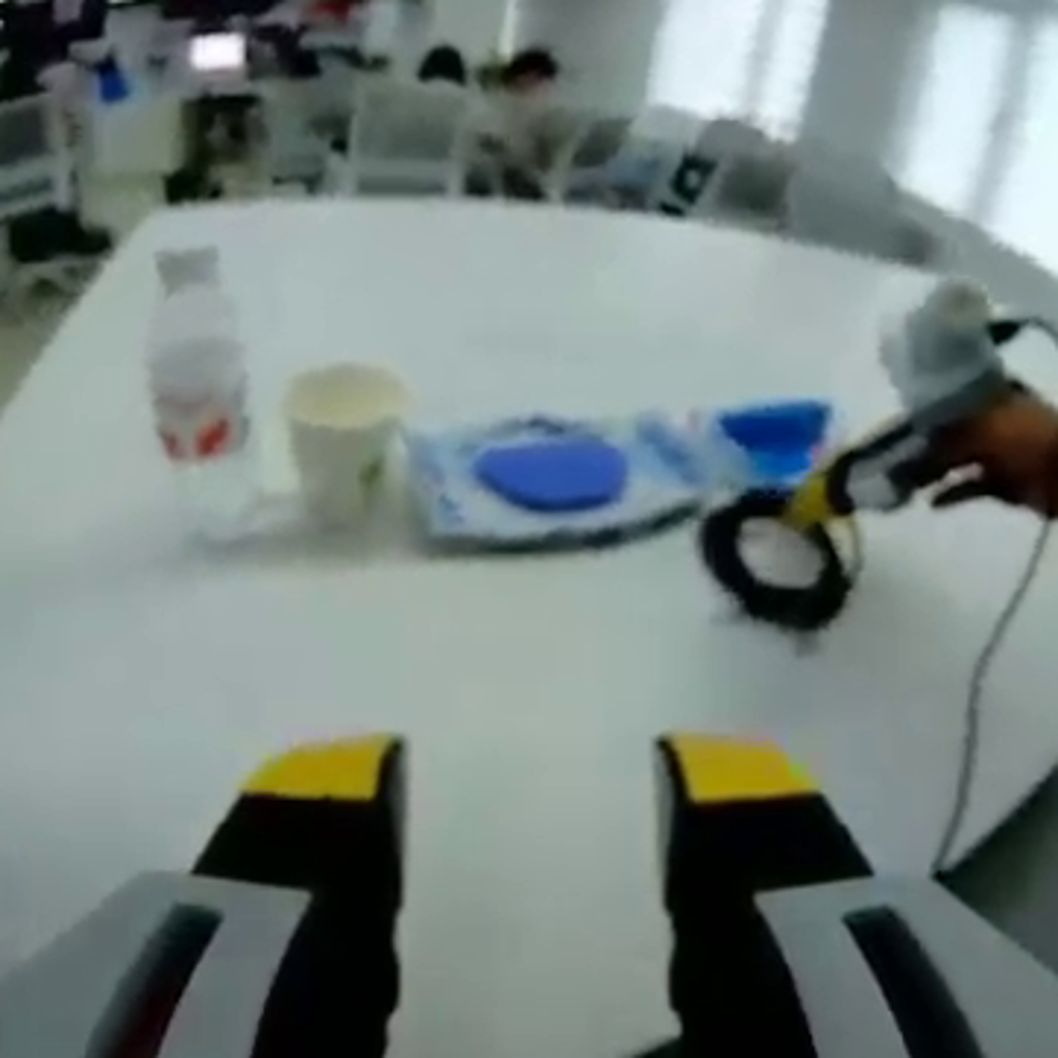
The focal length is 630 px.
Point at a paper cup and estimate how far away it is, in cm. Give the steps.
Location: (347, 405)
Opposite edges: (310, 518), (356, 363)
Span in pixels = √((356 − 310)² + (518 − 363)²) = 162 px
Physical span ≈ 9.6 cm
Distance = focal length × physical span ÷ span in pixels = 630 × 9.6 ÷ 162 = 37.3 cm
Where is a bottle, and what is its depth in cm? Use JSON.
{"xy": [197, 356], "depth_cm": 27.0}
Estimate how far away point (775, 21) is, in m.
2.770
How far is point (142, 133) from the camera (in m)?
3.457
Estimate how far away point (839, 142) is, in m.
2.612
